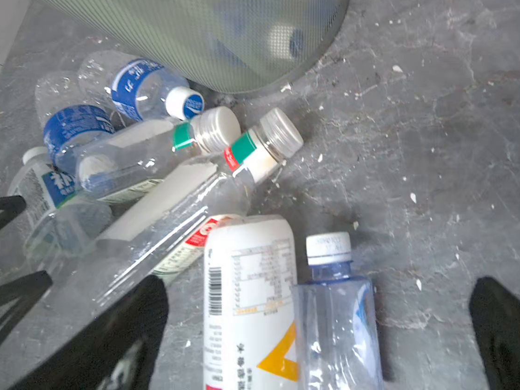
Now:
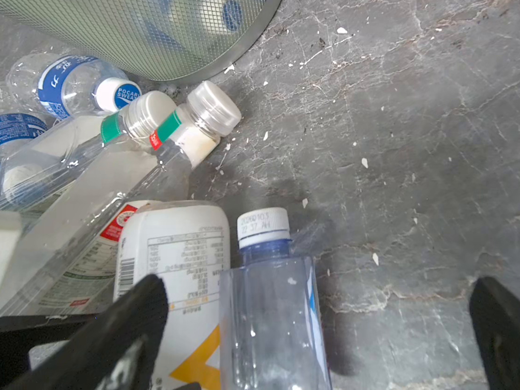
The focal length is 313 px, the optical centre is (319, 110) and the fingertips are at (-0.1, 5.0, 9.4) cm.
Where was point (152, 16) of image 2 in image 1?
[224, 38]
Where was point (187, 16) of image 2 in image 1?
[257, 42]
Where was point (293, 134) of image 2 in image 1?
[346, 160]
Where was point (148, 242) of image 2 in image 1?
[232, 254]
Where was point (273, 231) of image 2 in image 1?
[340, 254]
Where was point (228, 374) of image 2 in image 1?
[302, 367]
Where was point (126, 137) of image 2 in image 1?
[195, 146]
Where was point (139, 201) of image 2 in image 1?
[219, 215]
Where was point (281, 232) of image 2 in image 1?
[345, 255]
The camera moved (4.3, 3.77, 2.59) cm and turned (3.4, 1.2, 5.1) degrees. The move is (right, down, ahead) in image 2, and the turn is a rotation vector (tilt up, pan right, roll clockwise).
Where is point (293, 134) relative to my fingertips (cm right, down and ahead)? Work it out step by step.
Same point in image 1: (346, 160)
Lens distortion: small
With the camera's turn undone = (346, 160) rotated by (-3.4, -1.2, -5.1) degrees = (345, 177)
Disparity in x = 345 − 293 = 52 px
Pixels from centre = 345 − 319 = 26 px
Depth = (focal length × move right − pixels from centre × move ahead) / disparity = (313 × 4.3 − 26 × 2.59) / 52 = (1345.9 − 67.34) / 52 = 1278.56 / 52 = 24.6 cm
Right of the camera = (x − centre x) × depth / focal length = (293 − 319) × 24.6 / 313 = -2.0 cm
Down from the camera = (y − centre y) × depth / focal length = (134 − 110) × 24.6 / 313 = 1.9 cm
From the fingertips = (right, down, depth) − fingertips = (-2.0, 1.9, 24.6) − (-0.1, 5.0, 9.4) = (-1.9, -3.1, 15.2) cm
Would the fingertips close on that exact spot? no
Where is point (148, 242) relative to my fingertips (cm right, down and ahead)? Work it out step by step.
Same point in image 1: (232, 254)
Lens distortion: small
With the camera's turn undone = (232, 254) rotated by (-3.4, -1.2, -5.1) degrees = (237, 286)
Disparity in x = 237 − 148 = 89 px
Pixels from centre = 237 − 319 = -82 px
Depth = (focal length × move right − pixels from centre × move ahead) / disparity = (313 × 4.3 − (-82) × 2.59) / 89 = (1345.9 − (-212.38)) / 89 = 1558.28 / 89 = 17.5 cm
Right of the camera ≈ -9.5 cm
Down from the camera ≈ 6.9 cm
From the fingertips = (right, down, depth) − fingertips = (-9.5, 6.9, 17.5) − (-0.1, 5.0, 9.4) = (-9.4, 1.9, 8.1) cm
Would the fingertips close on that exact spot? no
